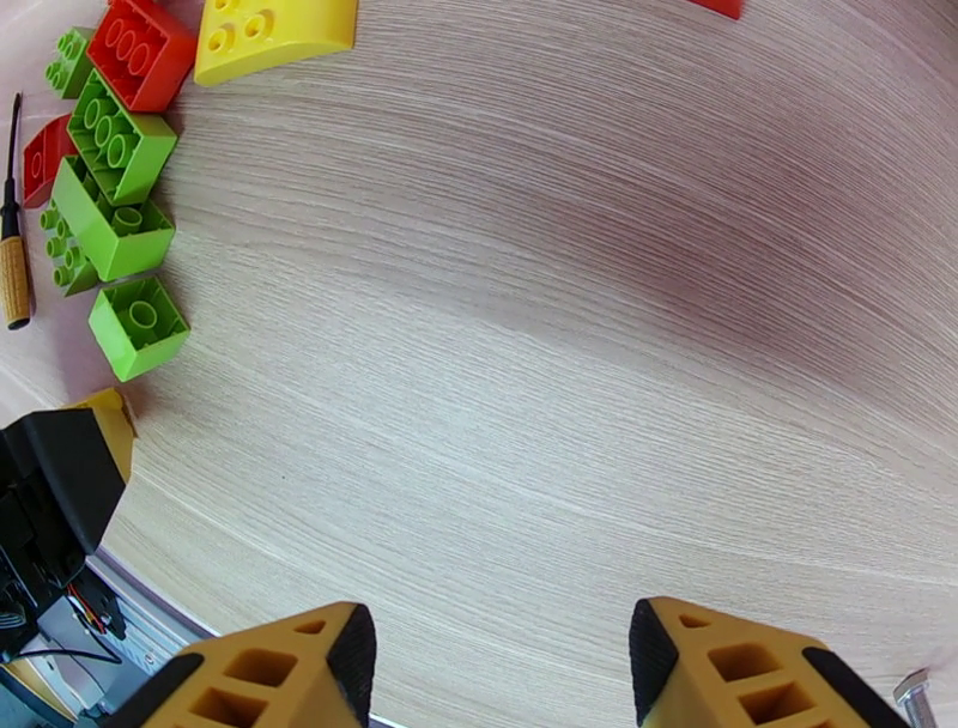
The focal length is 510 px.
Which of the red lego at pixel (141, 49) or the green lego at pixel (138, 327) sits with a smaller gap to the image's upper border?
The red lego
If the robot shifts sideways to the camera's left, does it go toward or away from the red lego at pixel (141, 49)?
Toward
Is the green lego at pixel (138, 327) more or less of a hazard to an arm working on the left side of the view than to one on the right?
More
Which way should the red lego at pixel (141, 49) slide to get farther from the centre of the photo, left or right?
Left
